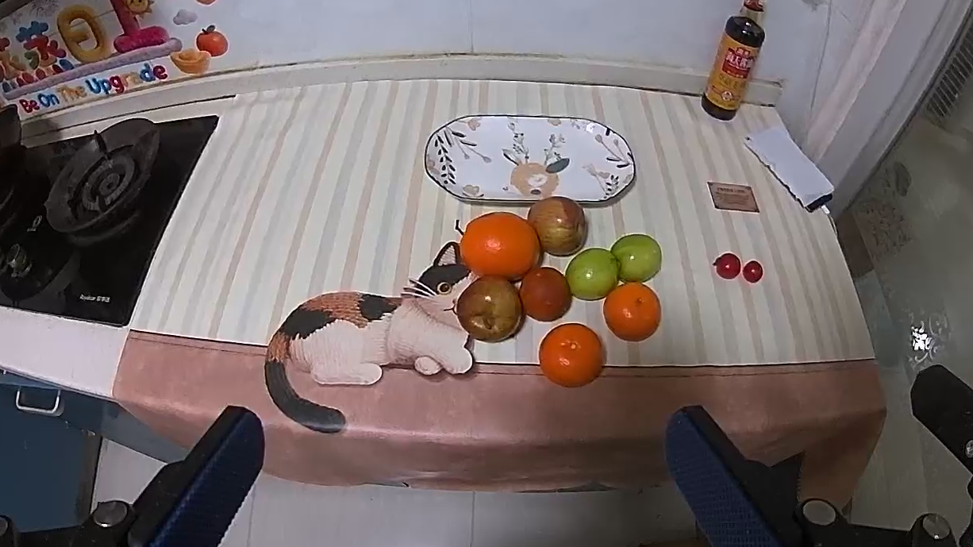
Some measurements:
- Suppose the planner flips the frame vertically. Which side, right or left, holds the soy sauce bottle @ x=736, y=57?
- Right
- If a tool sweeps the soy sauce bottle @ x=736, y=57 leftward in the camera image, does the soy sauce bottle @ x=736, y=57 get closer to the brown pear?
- Yes
